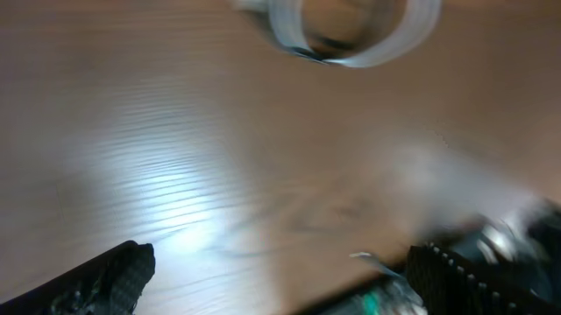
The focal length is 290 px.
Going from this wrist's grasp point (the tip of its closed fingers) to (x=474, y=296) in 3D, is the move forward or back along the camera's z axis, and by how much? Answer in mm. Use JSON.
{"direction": "back", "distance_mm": 26}

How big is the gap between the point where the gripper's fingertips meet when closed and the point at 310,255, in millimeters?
294

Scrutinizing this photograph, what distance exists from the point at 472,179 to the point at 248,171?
1.455 ft

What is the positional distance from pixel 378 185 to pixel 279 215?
0.492ft

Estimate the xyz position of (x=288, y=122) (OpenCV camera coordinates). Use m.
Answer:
(0.006, -0.034, 0.275)

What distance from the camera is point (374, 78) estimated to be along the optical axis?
0.998 feet

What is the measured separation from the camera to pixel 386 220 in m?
0.426

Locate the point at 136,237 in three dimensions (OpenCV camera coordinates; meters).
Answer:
(-0.127, 0.069, 0.246)

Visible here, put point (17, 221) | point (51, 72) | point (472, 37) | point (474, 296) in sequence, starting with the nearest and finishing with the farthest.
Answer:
point (474, 296)
point (51, 72)
point (17, 221)
point (472, 37)

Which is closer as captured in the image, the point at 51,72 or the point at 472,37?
the point at 51,72

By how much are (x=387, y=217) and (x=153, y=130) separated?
345 millimetres

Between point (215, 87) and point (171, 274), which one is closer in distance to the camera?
point (215, 87)

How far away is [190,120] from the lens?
0.229 m

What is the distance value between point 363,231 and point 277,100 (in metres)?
0.248

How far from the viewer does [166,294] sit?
28.4 cm

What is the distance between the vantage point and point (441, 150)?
1.385 feet

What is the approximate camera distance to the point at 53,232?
8.34 inches

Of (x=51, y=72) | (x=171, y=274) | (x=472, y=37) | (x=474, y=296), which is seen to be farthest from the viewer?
(x=472, y=37)

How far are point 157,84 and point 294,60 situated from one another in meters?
0.115

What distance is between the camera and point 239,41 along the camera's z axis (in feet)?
0.731

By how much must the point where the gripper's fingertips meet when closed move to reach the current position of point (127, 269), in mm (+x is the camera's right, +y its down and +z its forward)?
(-47, 1, -8)

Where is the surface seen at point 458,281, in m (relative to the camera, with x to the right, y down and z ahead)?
(0.047, 0.033, 0.075)

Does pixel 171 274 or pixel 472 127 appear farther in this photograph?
pixel 472 127

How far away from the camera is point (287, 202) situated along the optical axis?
315 millimetres

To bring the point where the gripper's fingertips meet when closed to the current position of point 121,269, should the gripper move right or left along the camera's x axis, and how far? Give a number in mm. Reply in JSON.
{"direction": "left", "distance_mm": 46}

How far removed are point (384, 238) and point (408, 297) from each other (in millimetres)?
129

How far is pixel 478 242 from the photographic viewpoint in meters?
0.573
